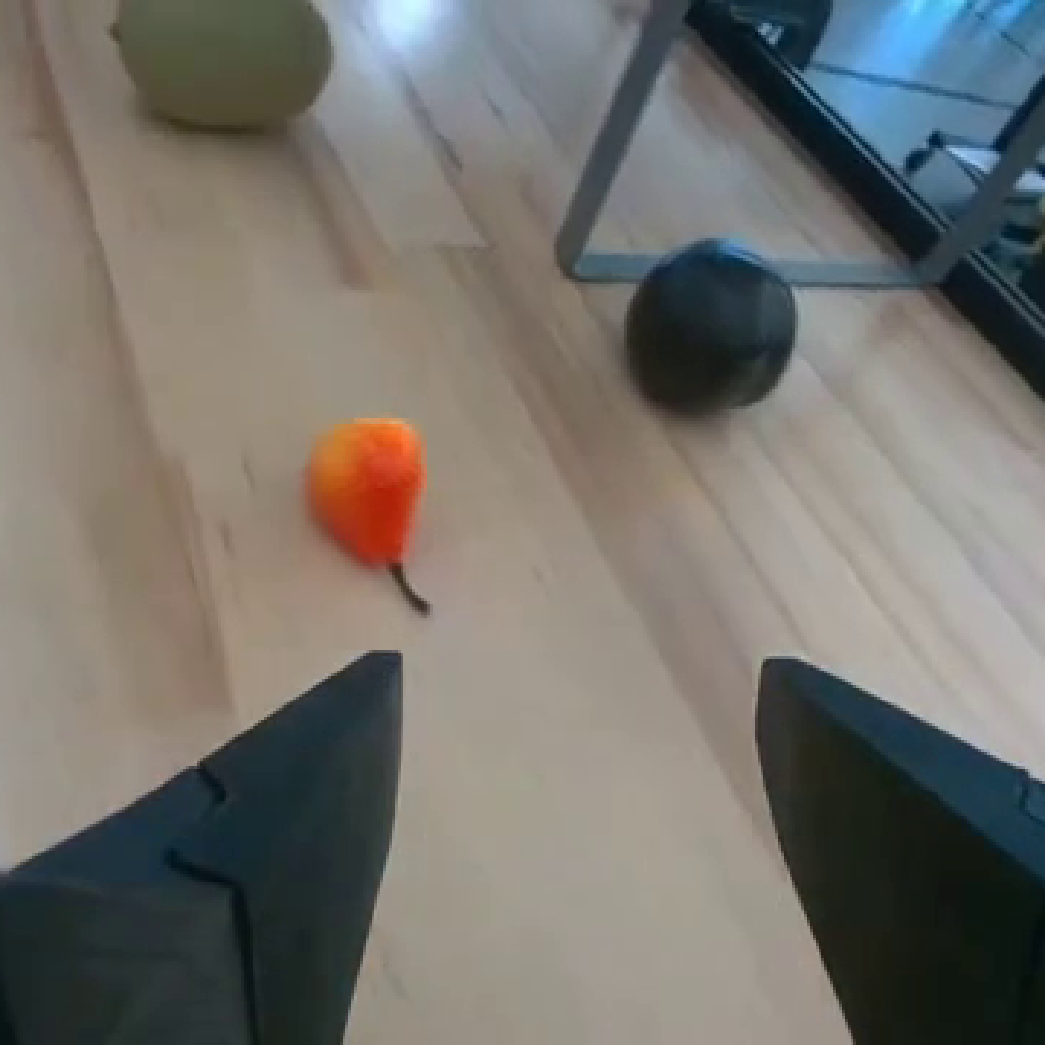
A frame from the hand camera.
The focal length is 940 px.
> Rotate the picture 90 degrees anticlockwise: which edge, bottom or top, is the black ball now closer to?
top
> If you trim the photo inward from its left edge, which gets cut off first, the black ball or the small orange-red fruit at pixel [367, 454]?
the small orange-red fruit
